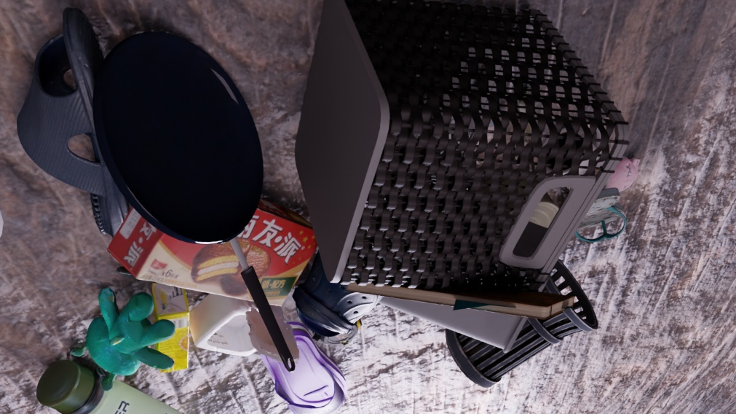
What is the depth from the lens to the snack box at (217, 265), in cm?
76.8
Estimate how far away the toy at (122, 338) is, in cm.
85.6
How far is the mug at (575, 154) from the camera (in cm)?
96.6
